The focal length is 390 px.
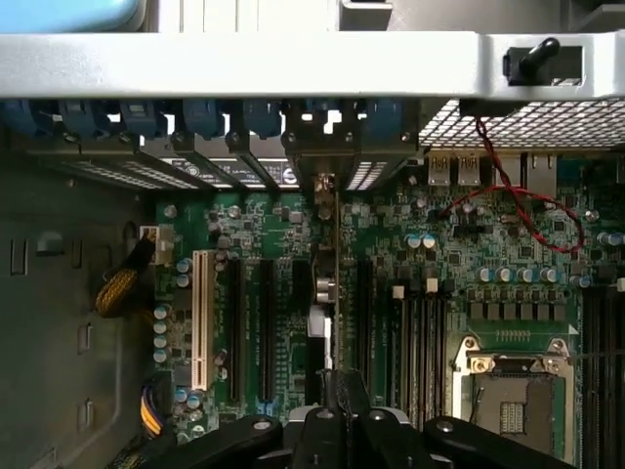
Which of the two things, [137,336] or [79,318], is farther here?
[137,336]

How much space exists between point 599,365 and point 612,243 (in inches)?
3.07

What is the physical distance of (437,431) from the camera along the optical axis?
0.313 ft

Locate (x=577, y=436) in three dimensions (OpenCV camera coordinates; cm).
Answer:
(16.9, 12.5, 24.2)

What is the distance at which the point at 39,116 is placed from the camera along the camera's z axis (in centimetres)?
13.0

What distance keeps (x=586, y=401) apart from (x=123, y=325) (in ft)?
0.955

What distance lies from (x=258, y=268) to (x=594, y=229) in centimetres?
21.7

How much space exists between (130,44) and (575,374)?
0.960 feet

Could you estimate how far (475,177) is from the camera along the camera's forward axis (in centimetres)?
23.0

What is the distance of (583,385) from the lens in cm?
24.2

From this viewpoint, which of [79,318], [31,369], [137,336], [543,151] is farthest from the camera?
[137,336]

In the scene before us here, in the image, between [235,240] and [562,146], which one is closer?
[562,146]

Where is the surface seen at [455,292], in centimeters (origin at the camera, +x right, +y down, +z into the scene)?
(9.2, 3.4, 24.5)

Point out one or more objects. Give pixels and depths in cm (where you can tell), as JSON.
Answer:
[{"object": "red wire", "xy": [532, 205]}, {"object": "gpu", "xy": [336, 293]}, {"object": "motherboard", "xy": [488, 264], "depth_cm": 24.5}]

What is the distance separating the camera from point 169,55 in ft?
0.319

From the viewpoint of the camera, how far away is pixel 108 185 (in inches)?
8.24

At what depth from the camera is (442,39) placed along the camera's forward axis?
0.096 metres

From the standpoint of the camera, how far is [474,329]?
0.803 ft
